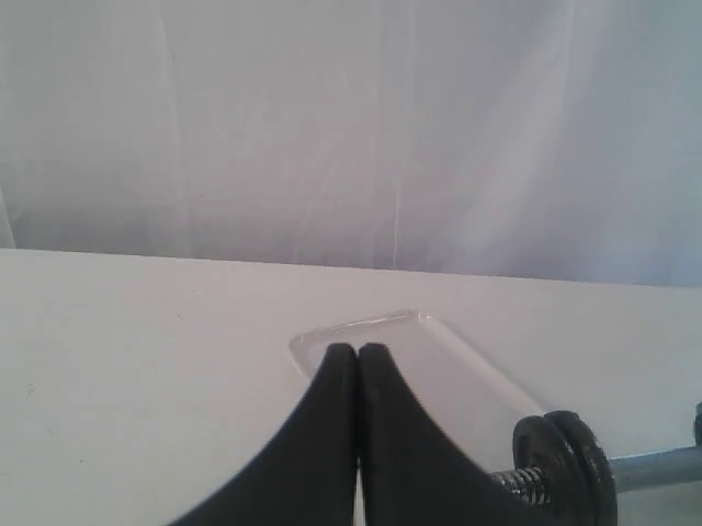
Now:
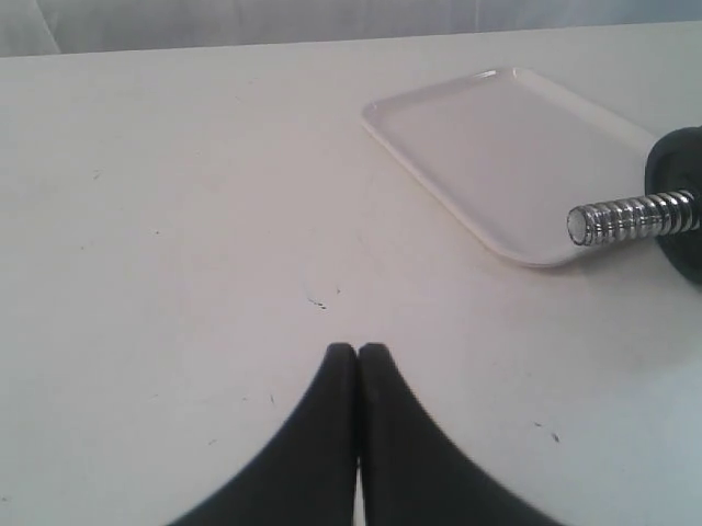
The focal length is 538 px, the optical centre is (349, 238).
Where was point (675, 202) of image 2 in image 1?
[530, 478]
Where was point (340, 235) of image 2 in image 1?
hidden
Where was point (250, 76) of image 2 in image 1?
[194, 292]
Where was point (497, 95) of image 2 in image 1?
[406, 338]
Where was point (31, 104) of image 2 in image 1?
out of view
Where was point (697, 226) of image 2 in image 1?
[548, 500]
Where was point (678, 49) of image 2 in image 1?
[552, 307]
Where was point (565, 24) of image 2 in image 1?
[466, 269]
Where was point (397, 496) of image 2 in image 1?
on the gripper
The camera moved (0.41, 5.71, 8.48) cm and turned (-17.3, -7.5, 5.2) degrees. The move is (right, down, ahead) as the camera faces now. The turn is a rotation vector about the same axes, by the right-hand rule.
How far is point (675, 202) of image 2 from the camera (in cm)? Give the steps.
Match in image 1: (530, 478)
Lens distortion: small
Without the rotation = (530, 478) rotated by (17.3, 7.5, -5.2) degrees = (608, 290)
Parallax in y = 290 - 202 = 88 px
Pixels from centre = 290 - 238 = 52 px
Depth = (focal length · move down - pixels from centre · move ahead) / parallax = (538 · 5.71 - 52 · 8.48) / 88 = (3071.98 - 440.96) / 88 = 2631.02 / 88 = 29.9 cm
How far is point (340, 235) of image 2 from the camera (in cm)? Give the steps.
Match in image 1: hidden, so can't triangulate
Estimated depth ≈ 37.7 cm
